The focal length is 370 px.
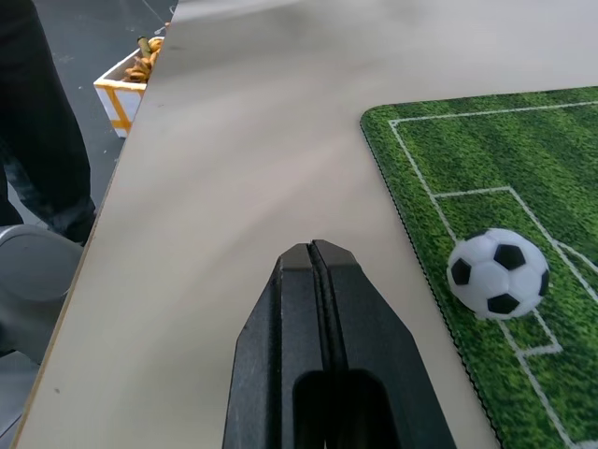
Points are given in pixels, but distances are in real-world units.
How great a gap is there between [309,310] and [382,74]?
156 mm

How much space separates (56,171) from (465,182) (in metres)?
0.886

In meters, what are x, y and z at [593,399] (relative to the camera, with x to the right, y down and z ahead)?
(0.067, 0.039, 0.081)

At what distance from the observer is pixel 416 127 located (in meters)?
0.152

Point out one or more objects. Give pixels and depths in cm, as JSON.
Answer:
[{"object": "field mat", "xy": [524, 168], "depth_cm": 13.2}]

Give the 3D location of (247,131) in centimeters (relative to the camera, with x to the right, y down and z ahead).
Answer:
(-2.0, -4.0, 16.0)

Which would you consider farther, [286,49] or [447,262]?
[286,49]

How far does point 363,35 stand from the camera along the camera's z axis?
222mm

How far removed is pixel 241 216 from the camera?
0.413 feet

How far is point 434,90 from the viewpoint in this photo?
0.572 ft

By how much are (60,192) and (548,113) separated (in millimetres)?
922

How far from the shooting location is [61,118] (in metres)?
0.761

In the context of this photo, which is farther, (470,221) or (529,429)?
(470,221)

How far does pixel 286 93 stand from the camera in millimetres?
180

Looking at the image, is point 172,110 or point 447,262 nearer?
point 447,262

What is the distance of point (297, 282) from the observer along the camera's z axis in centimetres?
7.5

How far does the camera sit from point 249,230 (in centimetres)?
12.1

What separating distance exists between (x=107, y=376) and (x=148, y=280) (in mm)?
29
